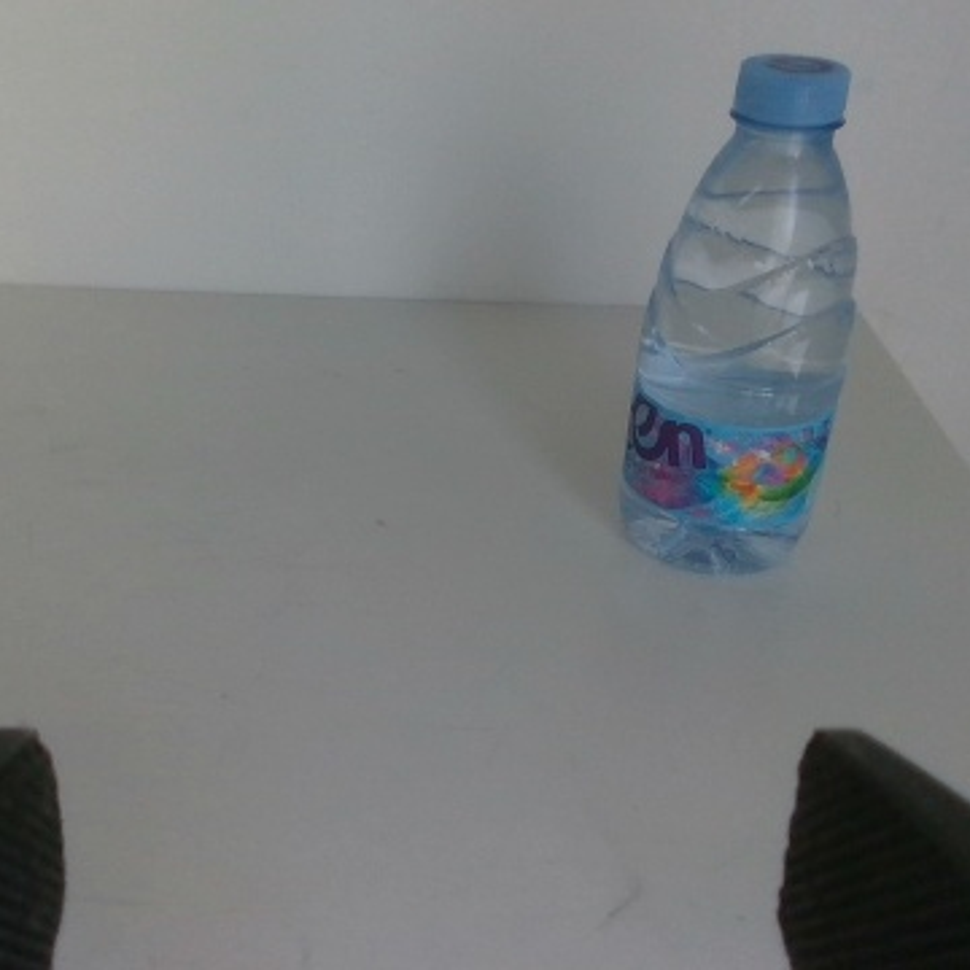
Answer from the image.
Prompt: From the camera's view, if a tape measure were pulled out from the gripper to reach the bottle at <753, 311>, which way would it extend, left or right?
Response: right

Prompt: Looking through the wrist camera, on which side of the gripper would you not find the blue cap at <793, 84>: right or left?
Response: left

